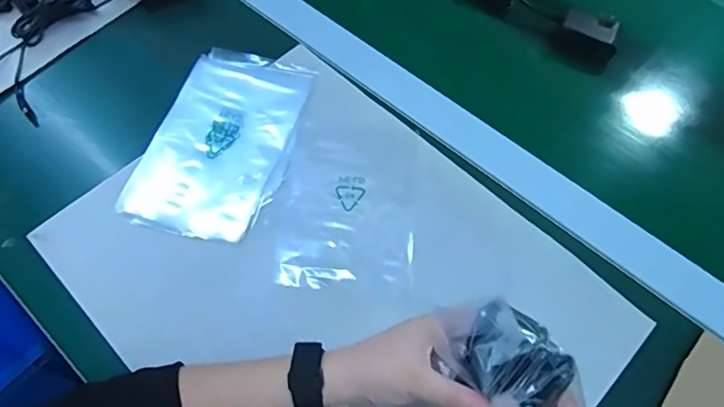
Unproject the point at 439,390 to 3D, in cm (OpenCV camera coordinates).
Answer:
(5.1, 12.5, 35.4)

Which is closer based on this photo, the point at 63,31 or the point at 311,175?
the point at 311,175

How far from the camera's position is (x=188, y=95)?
0.584 m

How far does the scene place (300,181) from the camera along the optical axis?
1.773 feet

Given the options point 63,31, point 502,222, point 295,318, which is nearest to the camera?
point 295,318

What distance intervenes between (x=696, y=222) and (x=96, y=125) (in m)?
0.802

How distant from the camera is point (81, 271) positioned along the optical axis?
0.479 metres

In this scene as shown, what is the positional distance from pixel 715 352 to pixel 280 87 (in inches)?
19.51

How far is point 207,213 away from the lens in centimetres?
52.0

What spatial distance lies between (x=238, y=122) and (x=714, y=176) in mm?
641

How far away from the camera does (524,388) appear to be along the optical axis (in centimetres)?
32.0

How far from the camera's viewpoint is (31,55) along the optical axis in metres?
0.615

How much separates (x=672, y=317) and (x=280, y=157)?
39.8 centimetres

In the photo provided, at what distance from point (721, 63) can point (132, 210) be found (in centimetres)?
78.8

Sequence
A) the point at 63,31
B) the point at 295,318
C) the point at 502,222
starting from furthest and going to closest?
the point at 63,31
the point at 502,222
the point at 295,318

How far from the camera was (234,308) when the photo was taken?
0.475 meters

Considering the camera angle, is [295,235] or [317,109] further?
[317,109]

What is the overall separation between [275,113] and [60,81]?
26.6cm

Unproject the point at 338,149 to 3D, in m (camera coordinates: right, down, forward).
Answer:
(-0.025, -0.058, 0.565)

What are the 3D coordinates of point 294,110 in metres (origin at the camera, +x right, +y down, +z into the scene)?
(-0.075, -0.103, 0.584)

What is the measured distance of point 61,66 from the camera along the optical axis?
24.31 inches

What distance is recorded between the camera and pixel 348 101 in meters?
0.592

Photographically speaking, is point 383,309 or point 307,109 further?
point 307,109
